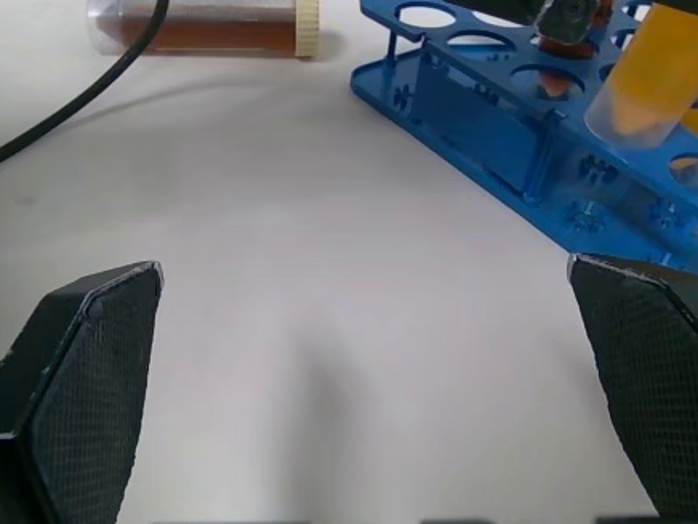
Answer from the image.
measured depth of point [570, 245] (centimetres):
24
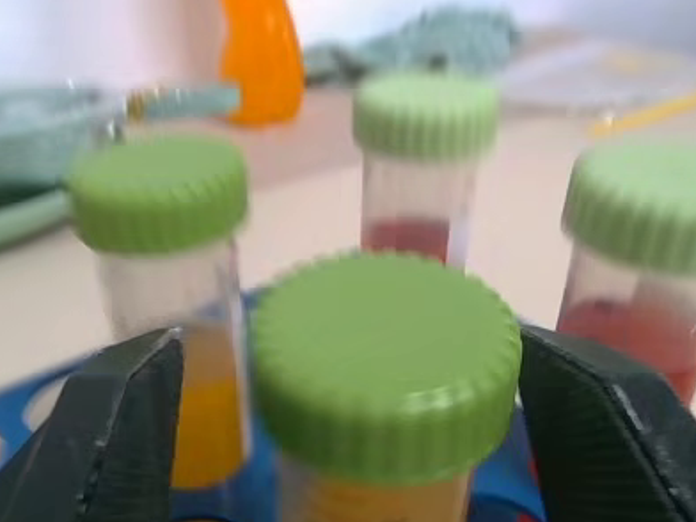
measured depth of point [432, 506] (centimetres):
9
